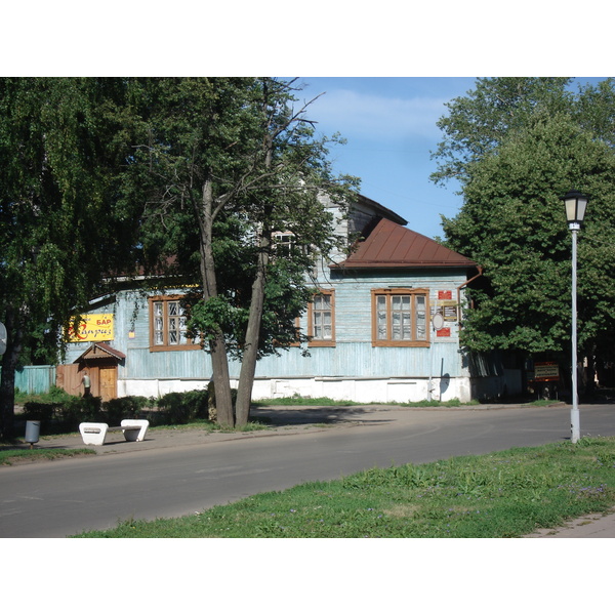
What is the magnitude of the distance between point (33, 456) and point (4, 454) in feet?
1.82

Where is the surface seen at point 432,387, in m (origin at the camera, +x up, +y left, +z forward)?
(-3.64, -5.63, 36.78)

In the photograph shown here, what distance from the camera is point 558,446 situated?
1554 centimetres

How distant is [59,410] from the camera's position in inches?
1036

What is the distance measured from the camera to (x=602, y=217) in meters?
34.6

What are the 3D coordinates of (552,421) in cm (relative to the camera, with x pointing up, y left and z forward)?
(-346, -743, 2462)

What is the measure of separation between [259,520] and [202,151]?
50.4ft

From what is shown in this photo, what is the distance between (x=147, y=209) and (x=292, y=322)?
7.04 m

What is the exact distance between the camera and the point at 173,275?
83.6 ft

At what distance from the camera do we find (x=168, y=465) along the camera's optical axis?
15469mm

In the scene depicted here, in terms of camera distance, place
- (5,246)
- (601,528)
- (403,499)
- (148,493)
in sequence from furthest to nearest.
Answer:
(5,246) > (148,493) > (403,499) > (601,528)

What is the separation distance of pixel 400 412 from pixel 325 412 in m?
2.96

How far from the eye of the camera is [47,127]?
64.0 ft

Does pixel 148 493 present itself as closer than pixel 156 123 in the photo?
Yes

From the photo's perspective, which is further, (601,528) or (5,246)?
(5,246)

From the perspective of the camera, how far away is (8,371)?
73.7ft

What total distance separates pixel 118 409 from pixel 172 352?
13.3 meters

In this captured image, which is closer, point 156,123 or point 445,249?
point 156,123

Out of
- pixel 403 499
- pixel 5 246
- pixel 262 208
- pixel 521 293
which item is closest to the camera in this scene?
pixel 403 499

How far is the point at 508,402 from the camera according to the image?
130ft

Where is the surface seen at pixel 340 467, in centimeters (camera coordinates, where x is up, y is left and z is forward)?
(-284, -59, 1443)

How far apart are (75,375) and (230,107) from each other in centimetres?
2470

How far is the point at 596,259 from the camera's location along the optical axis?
3291 cm
